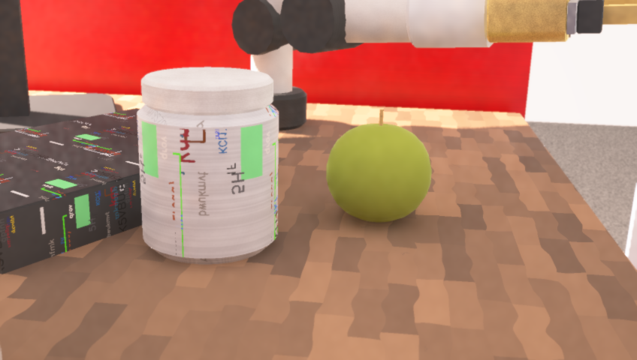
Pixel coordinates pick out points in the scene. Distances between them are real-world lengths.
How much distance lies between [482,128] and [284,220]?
1.123ft

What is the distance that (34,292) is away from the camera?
359 mm

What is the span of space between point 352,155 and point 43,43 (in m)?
0.60

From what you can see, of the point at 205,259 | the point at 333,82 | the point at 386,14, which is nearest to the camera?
the point at 205,259

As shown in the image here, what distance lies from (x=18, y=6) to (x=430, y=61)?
0.44 m

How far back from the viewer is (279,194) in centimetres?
51.7

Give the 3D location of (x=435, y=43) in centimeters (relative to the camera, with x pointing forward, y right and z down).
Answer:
(54.2, 8.7, -10.2)

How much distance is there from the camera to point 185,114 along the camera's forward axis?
372 millimetres

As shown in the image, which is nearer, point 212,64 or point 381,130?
point 381,130

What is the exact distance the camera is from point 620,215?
9.928 feet

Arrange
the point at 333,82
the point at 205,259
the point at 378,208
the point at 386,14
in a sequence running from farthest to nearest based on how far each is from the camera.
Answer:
the point at 333,82 > the point at 386,14 > the point at 378,208 > the point at 205,259

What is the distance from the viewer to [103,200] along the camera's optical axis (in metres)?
0.42

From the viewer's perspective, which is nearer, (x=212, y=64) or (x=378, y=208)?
(x=378, y=208)

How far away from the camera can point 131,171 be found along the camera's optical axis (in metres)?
0.45

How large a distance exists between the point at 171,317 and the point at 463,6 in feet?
1.03

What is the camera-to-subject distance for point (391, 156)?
435mm

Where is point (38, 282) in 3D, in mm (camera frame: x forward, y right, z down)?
(370, -143, 52)

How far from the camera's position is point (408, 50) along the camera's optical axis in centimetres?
84.5

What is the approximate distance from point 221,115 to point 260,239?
0.245 feet

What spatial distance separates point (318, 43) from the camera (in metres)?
0.56

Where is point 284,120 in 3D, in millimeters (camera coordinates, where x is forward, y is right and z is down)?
(702, -33, -58)

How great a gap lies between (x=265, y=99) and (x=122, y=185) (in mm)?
109

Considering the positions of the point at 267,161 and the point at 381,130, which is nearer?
the point at 267,161
